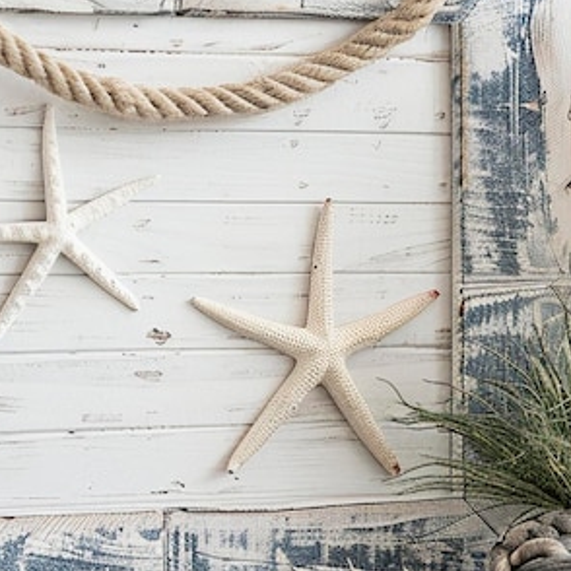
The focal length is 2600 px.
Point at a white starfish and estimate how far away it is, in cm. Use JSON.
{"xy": [317, 354], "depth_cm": 192.6}
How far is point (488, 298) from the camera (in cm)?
197.5
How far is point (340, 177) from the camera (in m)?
1.96
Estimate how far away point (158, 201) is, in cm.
192.1
